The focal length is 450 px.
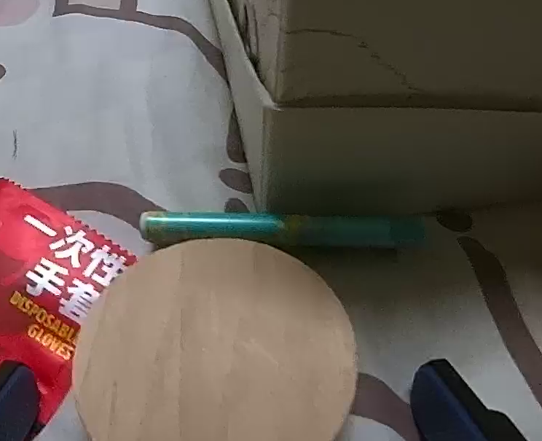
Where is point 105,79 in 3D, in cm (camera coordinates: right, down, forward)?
(-7.3, -6.4, 18.4)

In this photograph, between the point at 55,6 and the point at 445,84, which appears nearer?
the point at 445,84

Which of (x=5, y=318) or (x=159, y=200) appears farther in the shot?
(x=159, y=200)

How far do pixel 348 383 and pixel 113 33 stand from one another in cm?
20.7

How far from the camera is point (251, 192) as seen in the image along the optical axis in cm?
14.9

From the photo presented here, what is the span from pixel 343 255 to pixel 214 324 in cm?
5.1

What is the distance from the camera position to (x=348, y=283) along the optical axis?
0.128m

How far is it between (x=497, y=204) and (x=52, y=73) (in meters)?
0.201

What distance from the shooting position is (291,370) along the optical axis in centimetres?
9.3

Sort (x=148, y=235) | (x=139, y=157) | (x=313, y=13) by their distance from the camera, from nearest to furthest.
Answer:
1. (x=313, y=13)
2. (x=148, y=235)
3. (x=139, y=157)

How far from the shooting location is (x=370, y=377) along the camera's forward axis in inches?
4.30

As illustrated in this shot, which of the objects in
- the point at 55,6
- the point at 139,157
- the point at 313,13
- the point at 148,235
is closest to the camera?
the point at 313,13

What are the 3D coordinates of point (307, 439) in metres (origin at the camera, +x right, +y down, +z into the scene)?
(0.008, 0.044, 0.084)

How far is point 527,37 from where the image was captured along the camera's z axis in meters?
0.096

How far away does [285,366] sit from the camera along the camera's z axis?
94 mm

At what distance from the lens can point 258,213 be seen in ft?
0.460

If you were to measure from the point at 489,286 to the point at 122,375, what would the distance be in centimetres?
11.1

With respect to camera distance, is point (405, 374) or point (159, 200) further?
point (159, 200)

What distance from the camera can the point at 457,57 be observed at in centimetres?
10.0

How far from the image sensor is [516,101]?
0.114 meters

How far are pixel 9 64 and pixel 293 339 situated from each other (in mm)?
199

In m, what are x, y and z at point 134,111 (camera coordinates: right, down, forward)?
(-0.054, -0.044, 0.171)

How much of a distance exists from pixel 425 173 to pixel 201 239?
0.070 metres
